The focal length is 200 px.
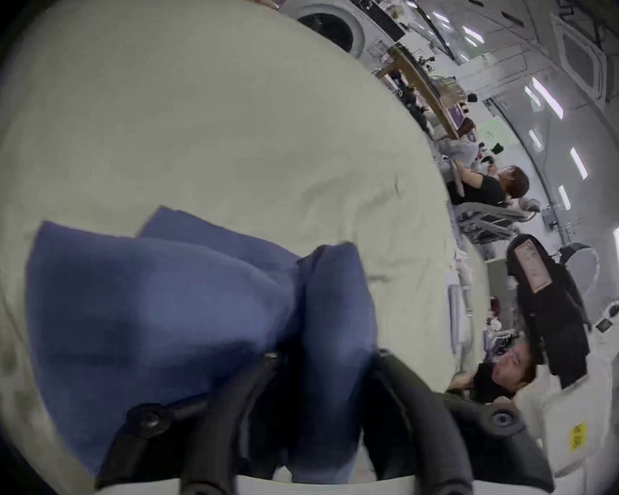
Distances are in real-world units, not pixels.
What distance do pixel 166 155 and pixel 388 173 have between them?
33.9cm

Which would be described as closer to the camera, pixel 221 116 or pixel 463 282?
pixel 221 116

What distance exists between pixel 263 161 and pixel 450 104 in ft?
5.160

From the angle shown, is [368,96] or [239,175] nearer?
[239,175]

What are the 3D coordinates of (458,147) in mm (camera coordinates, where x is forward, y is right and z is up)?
(1125, 1085, 753)

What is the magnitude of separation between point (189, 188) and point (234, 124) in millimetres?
81

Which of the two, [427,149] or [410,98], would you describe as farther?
[410,98]

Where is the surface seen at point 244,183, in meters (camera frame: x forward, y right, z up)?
(0.155, -0.052, 0.052)

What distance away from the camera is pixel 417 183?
1.470 ft

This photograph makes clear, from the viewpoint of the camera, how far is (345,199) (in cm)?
23.4

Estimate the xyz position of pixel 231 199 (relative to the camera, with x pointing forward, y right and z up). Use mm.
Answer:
(144, -59, 36)

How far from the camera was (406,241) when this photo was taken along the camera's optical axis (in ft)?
1.036

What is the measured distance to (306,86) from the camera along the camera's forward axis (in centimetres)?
25.8

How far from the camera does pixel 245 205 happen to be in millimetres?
151

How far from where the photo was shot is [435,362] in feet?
0.989

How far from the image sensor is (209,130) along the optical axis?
142mm

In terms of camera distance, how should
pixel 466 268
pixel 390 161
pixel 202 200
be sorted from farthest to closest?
pixel 466 268 > pixel 390 161 > pixel 202 200

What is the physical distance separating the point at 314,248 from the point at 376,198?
15.5 centimetres

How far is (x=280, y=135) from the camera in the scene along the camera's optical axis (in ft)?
0.630

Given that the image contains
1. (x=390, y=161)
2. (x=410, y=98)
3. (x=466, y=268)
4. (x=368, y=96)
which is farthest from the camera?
(x=410, y=98)

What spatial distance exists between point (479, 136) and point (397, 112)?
463.1 centimetres

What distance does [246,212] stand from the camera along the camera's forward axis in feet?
0.494

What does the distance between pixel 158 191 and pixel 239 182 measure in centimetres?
6.3
